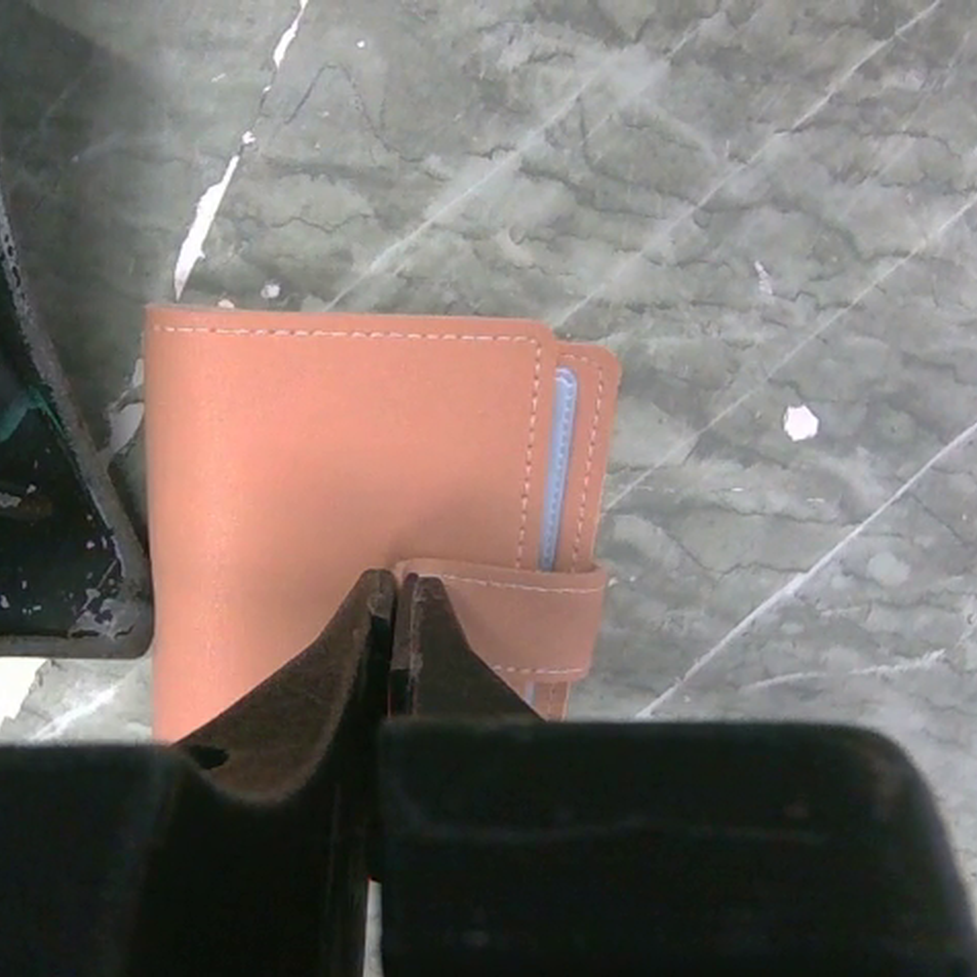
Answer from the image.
What's the distance from the claw tips to the card holder at (368, 440)?

0.029 m

